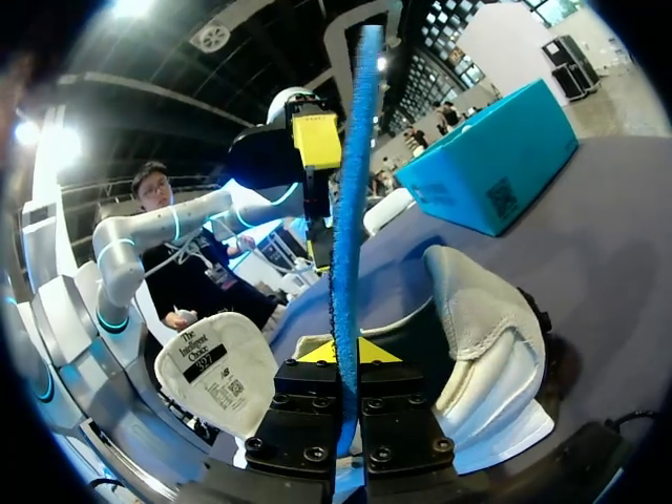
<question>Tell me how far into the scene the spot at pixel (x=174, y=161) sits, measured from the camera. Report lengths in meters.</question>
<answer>about 3.967 meters</answer>
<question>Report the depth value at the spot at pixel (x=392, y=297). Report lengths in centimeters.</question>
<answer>about 35.0 centimeters</answer>
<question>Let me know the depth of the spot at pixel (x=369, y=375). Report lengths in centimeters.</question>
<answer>about 7.5 centimeters</answer>
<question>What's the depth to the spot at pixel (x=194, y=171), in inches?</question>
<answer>about 194.0 inches</answer>
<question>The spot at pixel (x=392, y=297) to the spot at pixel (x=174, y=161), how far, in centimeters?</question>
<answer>about 642.2 centimeters</answer>
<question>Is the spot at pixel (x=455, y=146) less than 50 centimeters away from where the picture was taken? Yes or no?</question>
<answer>yes</answer>
